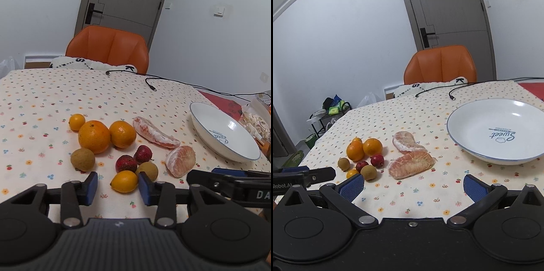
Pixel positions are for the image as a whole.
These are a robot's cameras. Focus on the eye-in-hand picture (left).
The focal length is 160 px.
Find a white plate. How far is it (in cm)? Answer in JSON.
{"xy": [202, 131], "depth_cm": 26.5}
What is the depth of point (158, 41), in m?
1.489
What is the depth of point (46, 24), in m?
1.131
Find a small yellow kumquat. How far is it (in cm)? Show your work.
Pixel: (124, 181)
Opposite edges: (119, 193), (130, 170)
Span in pixels = sqrt((130 - 119)**2 + (193 - 170)**2) = 25 px
Actual span ~ 2.6 cm
Depth = focal length * actual span / span in pixels = 160 * 2.6 / 25 = 16.6 cm
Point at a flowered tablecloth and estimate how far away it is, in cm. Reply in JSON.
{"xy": [23, 114], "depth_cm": 23.1}
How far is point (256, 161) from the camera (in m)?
0.295
